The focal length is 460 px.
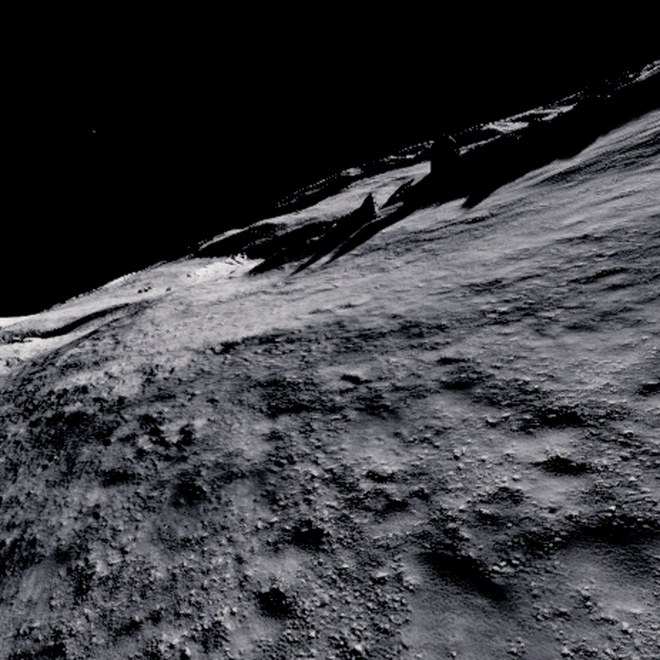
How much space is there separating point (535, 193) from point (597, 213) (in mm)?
9347

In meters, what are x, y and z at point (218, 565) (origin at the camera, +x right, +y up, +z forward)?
(-1.69, -3.54, 7.15)

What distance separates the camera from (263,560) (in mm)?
6865

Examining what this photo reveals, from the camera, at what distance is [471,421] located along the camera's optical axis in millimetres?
7813

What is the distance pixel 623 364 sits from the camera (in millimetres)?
7517

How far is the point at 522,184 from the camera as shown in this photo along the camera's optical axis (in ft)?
96.1

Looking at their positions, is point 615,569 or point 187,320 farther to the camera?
point 187,320

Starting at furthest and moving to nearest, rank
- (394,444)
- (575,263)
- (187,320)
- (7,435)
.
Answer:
(187,320) → (7,435) → (575,263) → (394,444)

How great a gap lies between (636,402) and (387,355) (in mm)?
5813

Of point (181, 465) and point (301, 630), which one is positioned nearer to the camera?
point (301, 630)

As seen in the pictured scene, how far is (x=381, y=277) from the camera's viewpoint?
20451 mm

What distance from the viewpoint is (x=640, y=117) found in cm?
3153

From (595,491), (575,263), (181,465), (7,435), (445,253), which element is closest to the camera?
(595,491)

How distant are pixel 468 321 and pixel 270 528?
7.01 metres

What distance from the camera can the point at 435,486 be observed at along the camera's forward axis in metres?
6.73

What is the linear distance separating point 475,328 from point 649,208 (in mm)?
8184

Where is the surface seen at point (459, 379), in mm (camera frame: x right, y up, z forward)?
(2558, -962, 9113)

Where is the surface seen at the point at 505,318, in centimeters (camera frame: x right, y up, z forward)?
(419, 30, 1095)

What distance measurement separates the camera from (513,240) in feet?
58.0

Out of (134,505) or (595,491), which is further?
(134,505)

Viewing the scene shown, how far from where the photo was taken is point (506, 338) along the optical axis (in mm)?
9931

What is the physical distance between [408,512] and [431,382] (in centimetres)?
342

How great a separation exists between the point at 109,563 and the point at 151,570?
116cm
